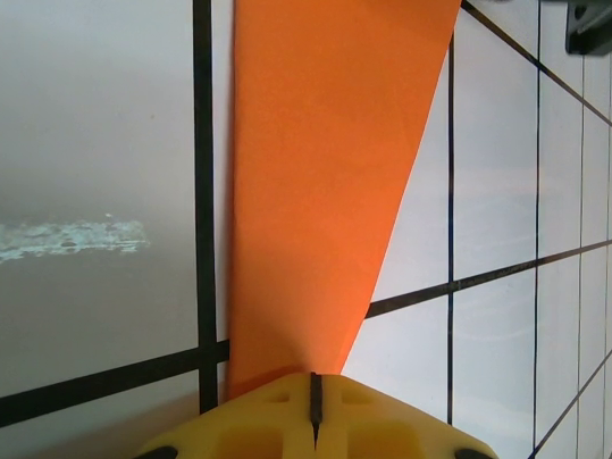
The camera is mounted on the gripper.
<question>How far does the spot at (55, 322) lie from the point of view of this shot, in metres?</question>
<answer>0.063 m</answer>
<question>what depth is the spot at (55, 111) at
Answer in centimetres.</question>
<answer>6.3 cm</answer>
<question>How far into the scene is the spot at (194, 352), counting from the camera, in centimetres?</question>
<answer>8.0 cm</answer>
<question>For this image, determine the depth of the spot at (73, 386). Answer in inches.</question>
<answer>2.6 in</answer>
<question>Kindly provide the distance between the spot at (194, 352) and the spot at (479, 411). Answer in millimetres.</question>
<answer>141 mm</answer>
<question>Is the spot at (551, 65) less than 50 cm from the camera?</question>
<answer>Yes</answer>
